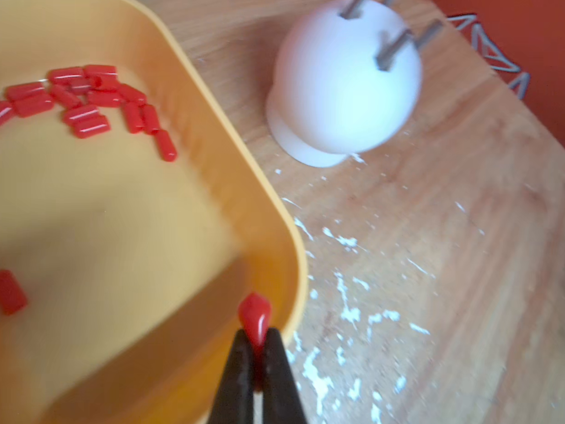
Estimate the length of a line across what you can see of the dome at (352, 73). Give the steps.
True size ≈ 10.9 cm
Opposite edges: (315, 11), (390, 137)
Size in pixels = √((390 − 315)² + (137 − 11)²) = 147 px
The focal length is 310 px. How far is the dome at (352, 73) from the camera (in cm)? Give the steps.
Depth = focal length × true size ÷ size in pixels = 310 × 10.9 ÷ 147 = 23.0 cm
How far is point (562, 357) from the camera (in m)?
0.31
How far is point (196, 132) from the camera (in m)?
0.23
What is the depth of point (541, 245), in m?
0.37
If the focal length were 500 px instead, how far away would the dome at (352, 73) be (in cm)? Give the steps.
Depth = focal length × true size ÷ size in pixels = 500 × 10.9 ÷ 147 = 37.1 cm
